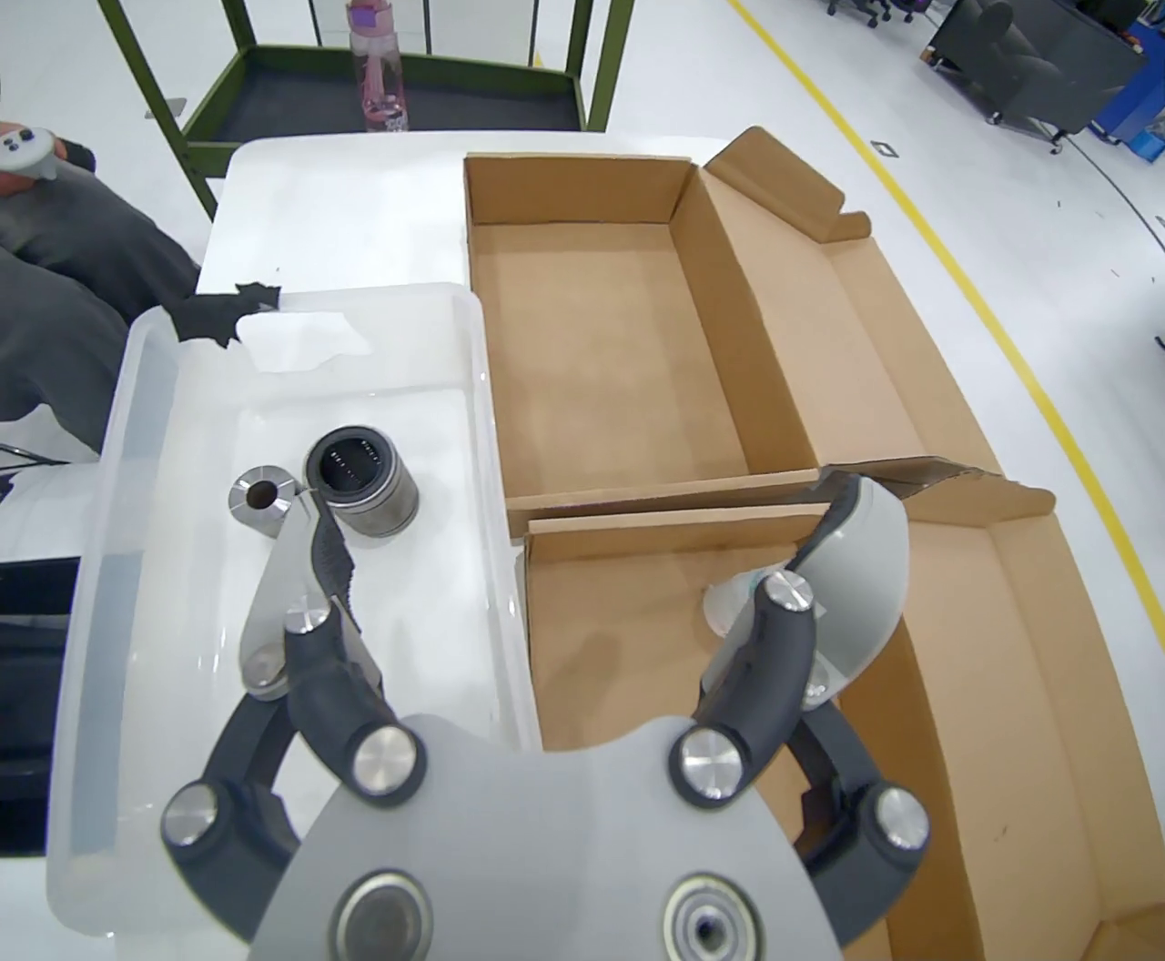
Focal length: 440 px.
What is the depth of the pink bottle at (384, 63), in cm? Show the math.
Real span ≈ 7.5 cm
Endpoints: (355, 69), (401, 61)
Span in the image = √((401 - 355)² + (69 - 61)²) = 47 px
Depth = focal length × real span / span in the image = 440 × 7.5 / 47 = 70.2 cm
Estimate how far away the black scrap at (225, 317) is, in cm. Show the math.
Real span ≈ 6.4 cm
Endpoints: (175, 328), (277, 306)
Span in the image = √((277 - 175)² + (328 - 306)²) = 104 px
Depth = focal length × real span / span in the image = 440 × 6.4 / 104 = 27.1 cm
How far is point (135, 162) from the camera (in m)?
1.26
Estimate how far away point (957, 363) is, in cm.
129.6
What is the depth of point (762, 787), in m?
0.26
